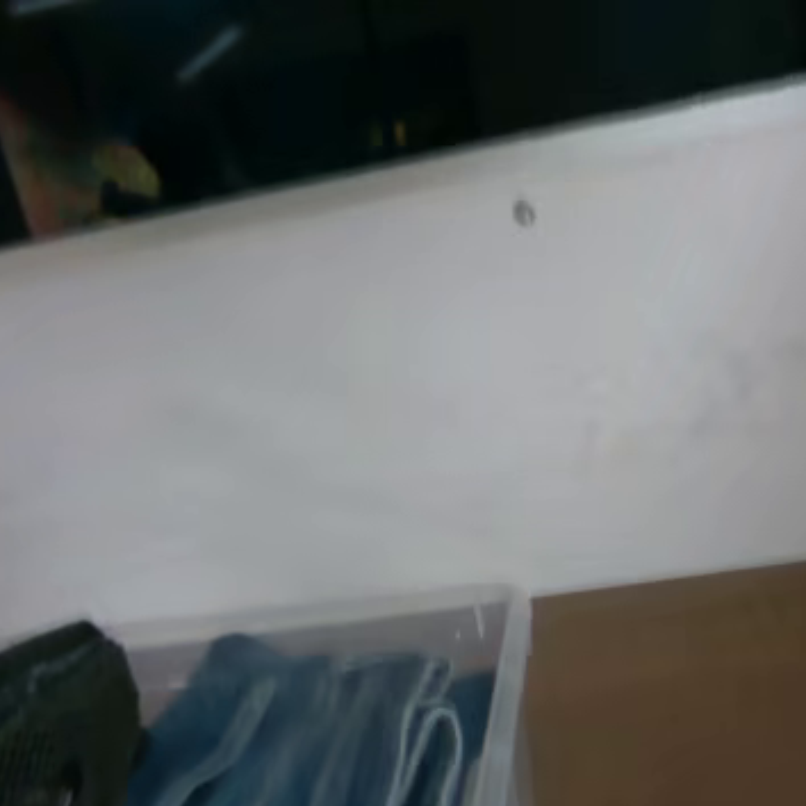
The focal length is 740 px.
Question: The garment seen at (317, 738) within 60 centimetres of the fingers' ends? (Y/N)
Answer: Y.

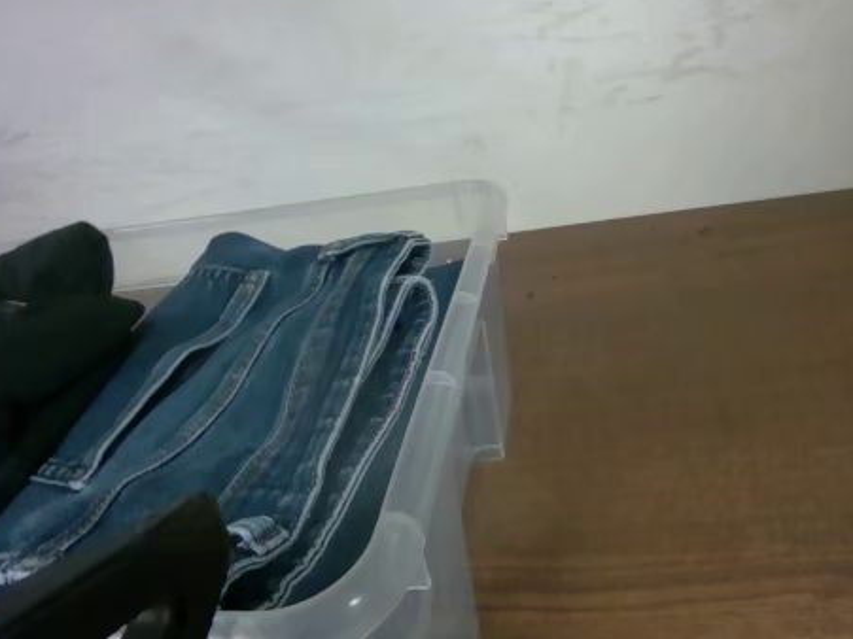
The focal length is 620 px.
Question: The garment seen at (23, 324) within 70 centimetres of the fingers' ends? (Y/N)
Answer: Y.

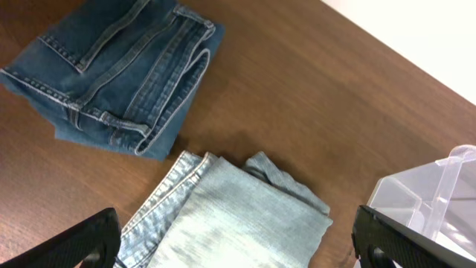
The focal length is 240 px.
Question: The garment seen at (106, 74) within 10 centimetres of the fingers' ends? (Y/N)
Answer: N.

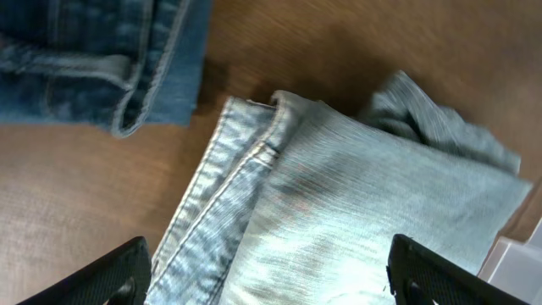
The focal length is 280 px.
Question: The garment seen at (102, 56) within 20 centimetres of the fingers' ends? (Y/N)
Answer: Y.

